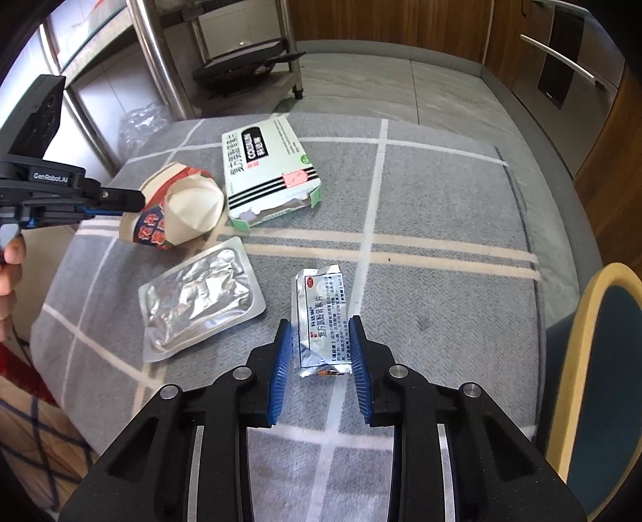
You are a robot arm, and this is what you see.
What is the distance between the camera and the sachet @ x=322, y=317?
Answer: Approximately 4.7 inches
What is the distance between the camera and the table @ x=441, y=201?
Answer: Approximately 6.8 inches
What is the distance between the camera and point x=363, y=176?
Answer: Approximately 7.6 inches
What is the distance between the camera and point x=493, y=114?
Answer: Approximately 26.5 inches
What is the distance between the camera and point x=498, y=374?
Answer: Approximately 4.3 inches
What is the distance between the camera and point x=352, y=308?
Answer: Approximately 5.6 inches
